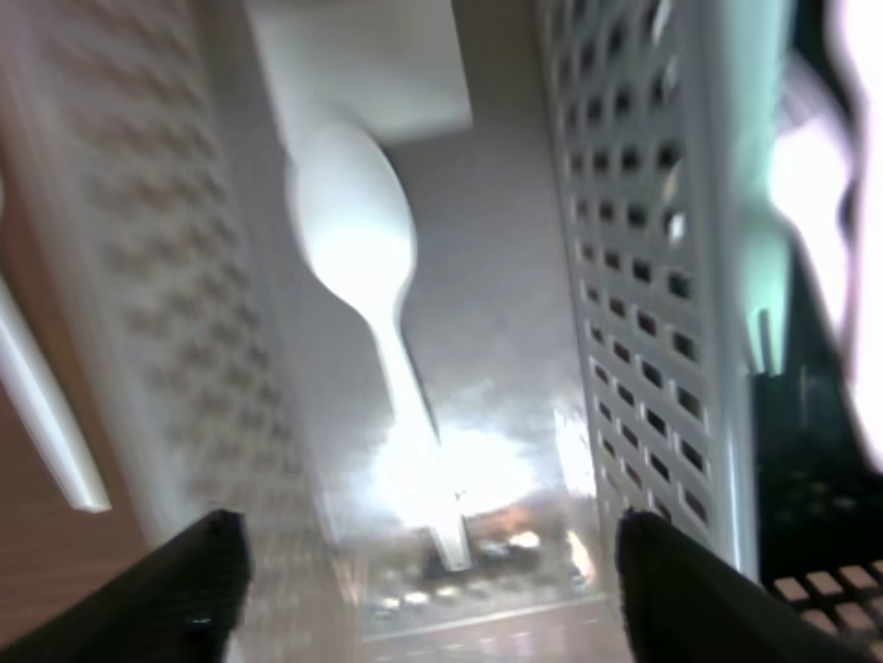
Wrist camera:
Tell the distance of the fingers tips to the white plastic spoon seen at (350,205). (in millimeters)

127

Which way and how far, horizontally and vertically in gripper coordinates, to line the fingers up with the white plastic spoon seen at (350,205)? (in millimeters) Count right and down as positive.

(-24, -24)

